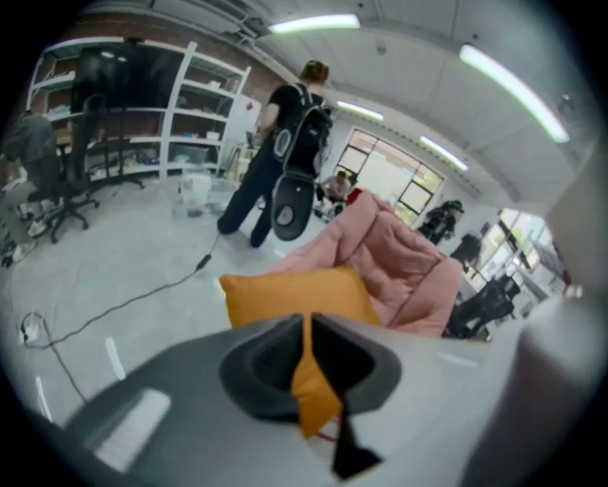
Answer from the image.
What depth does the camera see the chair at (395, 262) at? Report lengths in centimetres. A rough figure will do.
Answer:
I'd estimate 59 cm.
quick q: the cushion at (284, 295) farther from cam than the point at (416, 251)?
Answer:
Nope.
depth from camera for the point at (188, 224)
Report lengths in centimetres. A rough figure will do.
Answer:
Close to 110 cm.
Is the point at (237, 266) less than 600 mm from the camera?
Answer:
Nope.
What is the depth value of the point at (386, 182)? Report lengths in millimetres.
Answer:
Depth: 4104 mm.
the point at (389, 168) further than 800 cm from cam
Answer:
Nope.
